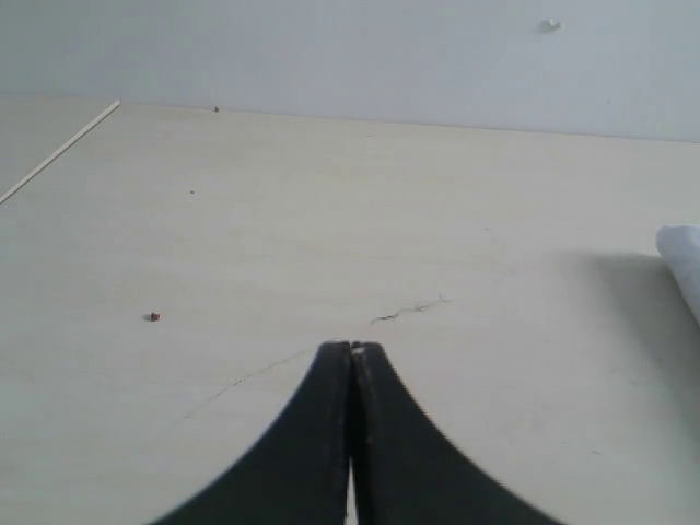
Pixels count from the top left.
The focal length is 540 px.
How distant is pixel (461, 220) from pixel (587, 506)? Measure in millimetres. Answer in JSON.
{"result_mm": 268}
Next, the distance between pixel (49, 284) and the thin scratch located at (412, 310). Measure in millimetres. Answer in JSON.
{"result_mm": 271}
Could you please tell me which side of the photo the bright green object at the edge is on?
The right side, but it's white, not green.
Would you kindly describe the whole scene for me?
The camera looks across a mostly bare, pale surface with dark, crack-like marks and a few small specks, with a pale bluish-grey backdrop behind it. A thin, pale strip lies at the upper left, and a white, rounded object is partly in view at the right edge. The dark gripper reaches in from the bottom center, holding nothing visible.
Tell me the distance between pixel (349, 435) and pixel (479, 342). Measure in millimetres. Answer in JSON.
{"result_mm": 288}
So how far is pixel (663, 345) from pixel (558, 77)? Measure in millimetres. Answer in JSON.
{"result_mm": 373}
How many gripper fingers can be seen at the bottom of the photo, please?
Two.
